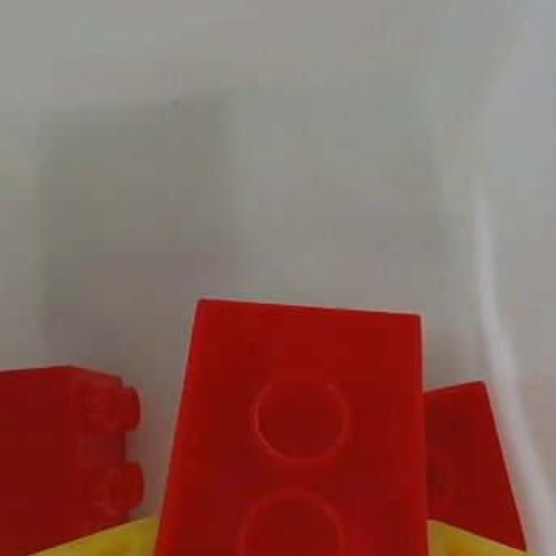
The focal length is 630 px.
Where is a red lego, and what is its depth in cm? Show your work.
Location: (288, 498)
Edges: (167, 491), (426, 507)
Apparent size = √((426 − 167)² + (507 − 491)²) = 259 px
Actual size ≈ 3.1 cm
Depth = focal length × actual size ÷ apparent size = 630 × 3.1 ÷ 259 = 7.5 cm
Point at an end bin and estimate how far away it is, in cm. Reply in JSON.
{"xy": [254, 111], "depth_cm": 15.5}
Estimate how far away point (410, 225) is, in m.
0.148
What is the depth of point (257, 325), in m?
0.081
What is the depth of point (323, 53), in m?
0.159
